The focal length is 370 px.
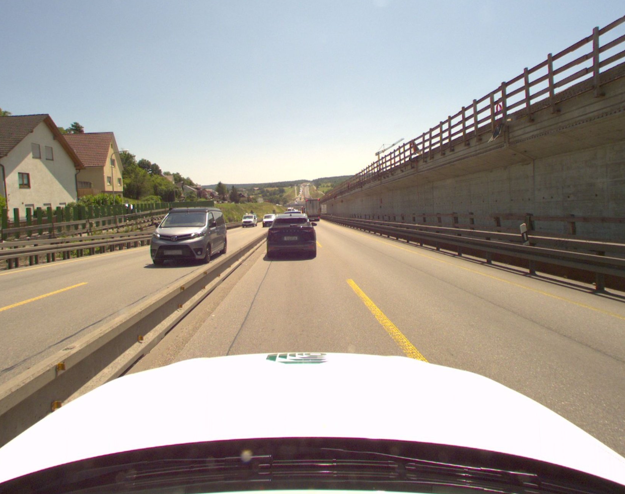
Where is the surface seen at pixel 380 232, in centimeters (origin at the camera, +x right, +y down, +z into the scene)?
(454, -106, 2543)

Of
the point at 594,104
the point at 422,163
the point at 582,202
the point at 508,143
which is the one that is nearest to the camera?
the point at 594,104

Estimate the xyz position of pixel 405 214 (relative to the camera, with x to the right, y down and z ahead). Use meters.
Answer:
(6.41, -2.30, 26.09)

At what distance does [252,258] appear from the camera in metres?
13.5

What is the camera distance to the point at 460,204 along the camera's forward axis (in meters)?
20.8

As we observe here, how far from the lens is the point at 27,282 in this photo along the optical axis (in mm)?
9189

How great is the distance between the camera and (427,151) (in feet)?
72.7

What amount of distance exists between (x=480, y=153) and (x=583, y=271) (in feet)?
27.9

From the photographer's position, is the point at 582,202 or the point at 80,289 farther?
the point at 582,202

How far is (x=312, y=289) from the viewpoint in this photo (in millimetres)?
7545

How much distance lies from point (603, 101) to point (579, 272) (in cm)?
459

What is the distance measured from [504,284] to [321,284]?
3805 mm

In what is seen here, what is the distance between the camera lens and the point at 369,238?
73.9ft

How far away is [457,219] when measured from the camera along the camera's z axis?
18125 millimetres

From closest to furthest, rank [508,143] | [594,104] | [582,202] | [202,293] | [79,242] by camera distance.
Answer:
[202,293], [594,104], [582,202], [508,143], [79,242]

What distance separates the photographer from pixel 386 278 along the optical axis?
29.2ft

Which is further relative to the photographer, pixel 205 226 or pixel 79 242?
pixel 79 242

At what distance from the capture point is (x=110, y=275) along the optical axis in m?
10.2

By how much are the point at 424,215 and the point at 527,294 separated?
15.6 meters

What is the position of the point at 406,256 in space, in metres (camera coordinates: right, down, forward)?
(3.25, 0.29, 13.26)

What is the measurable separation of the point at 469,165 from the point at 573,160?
19.4 ft

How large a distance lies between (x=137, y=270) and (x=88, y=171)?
46254mm

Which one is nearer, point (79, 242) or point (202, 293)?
point (202, 293)
